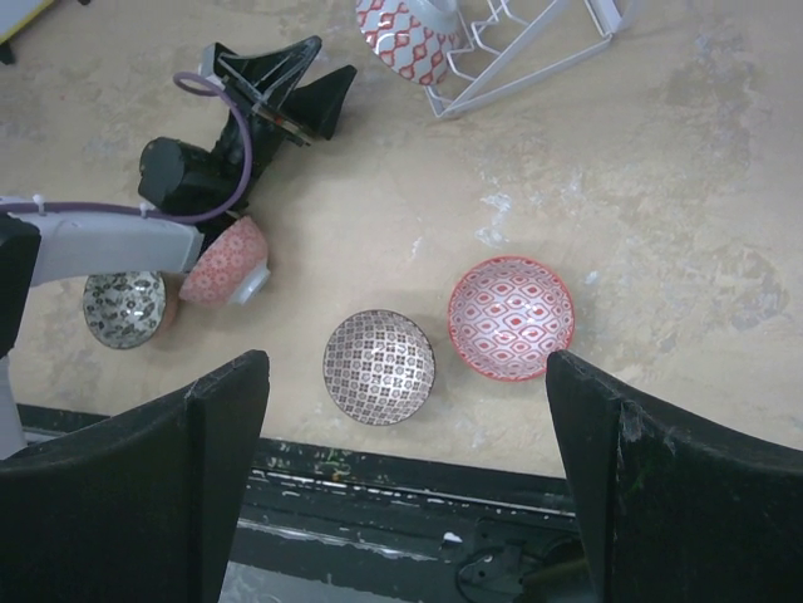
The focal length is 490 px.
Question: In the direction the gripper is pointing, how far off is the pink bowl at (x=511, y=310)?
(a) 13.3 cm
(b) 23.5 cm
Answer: (b) 23.5 cm

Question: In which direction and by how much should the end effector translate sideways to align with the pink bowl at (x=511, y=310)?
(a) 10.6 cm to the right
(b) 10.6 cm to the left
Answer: (a) 10.6 cm to the right

